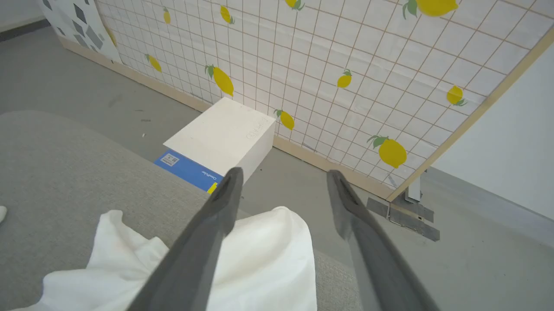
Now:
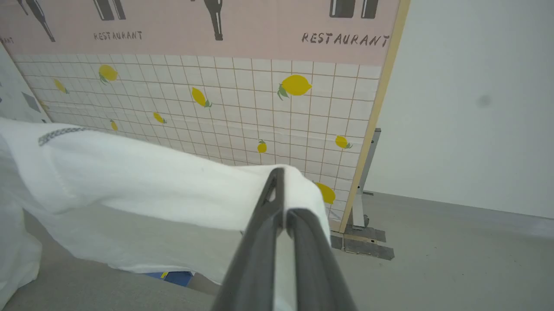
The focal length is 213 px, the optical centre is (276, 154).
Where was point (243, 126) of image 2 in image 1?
[332, 46]
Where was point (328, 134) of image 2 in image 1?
[443, 82]
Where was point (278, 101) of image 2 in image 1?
[399, 19]
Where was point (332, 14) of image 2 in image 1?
out of view
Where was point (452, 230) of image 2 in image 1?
[503, 229]
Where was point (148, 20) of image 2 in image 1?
out of view
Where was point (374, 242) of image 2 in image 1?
[421, 219]
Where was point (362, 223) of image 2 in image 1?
[417, 197]
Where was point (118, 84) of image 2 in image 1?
out of view
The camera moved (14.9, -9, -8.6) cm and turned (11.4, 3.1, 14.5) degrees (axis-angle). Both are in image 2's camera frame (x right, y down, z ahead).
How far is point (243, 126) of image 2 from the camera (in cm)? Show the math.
Match in image 1: (332, 46)
Lens distortion: small
With the camera's turn undone = (332, 46) rotated by (-11.4, -3.1, -14.5) degrees = (295, 87)
Shift in x = 295 - 243 = 52 px
Pixels from centre = 295 - 276 = 19 px
Depth = (focal length * move right - pixels from centre * move ahead) / shift = (213 * 14.9 - 19 * (-8.6)) / 52 = (3173.7 - (-163.4)) / 52 = 3337.1 / 52 = 64.2 cm
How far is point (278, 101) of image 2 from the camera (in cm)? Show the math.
Match in image 1: (399, 19)
Lens distortion: small
With the camera's turn undone = (399, 19) rotated by (-11.4, -3.1, -14.5) degrees = (345, 54)
Shift in x = 345 - 278 = 67 px
Pixels from centre = 345 - 276 = 69 px
Depth = (focal length * move right - pixels from centre * move ahead) / shift = (213 * 14.9 - 69 * (-8.6)) / 67 = (3173.7 - (-593.4)) / 67 = 3767.1 / 67 = 56.2 cm
